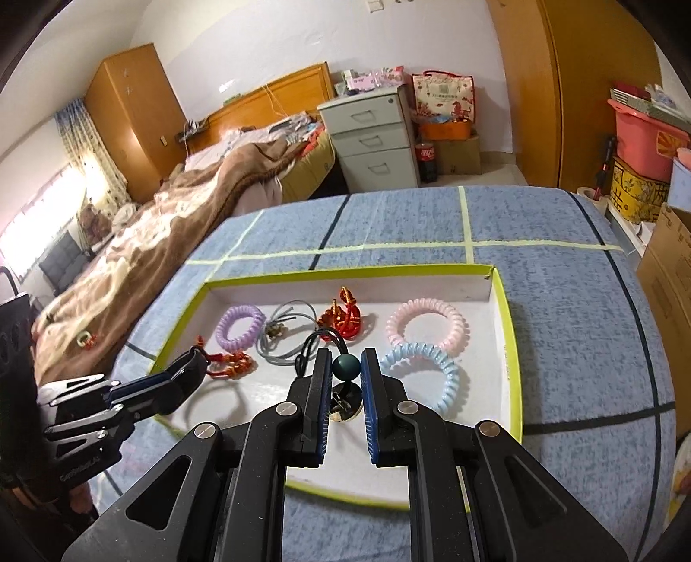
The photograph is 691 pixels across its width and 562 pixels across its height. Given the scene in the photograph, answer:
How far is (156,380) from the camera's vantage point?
146mm

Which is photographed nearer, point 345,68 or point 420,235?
point 420,235

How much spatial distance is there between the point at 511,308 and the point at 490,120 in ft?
5.32

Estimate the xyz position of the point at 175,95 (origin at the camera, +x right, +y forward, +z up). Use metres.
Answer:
(-1.523, 1.542, 1.763)

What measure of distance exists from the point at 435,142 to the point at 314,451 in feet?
5.01

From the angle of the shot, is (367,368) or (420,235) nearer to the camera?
(367,368)

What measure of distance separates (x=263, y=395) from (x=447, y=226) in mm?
230

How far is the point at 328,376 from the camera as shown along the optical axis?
0.10 metres

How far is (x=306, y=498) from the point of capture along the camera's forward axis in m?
0.12

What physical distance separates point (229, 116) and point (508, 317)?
7.158 feet

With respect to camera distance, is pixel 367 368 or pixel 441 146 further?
pixel 441 146

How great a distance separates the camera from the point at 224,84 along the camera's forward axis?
1434 mm

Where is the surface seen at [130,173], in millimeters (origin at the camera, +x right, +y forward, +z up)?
(-2002, 1708, 1096)

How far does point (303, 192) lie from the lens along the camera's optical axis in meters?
1.06

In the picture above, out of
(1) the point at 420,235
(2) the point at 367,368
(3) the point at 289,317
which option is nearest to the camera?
(2) the point at 367,368

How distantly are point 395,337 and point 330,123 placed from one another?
1248 mm

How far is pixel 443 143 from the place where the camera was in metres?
1.22

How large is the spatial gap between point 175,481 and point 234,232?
40.6cm

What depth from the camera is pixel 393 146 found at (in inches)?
44.47

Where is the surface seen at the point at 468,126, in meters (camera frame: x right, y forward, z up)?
(0.677, 1.122, 0.889)

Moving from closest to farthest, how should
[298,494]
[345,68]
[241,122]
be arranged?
[298,494]
[345,68]
[241,122]

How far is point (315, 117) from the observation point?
1.38 m

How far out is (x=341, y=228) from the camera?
1.000ft
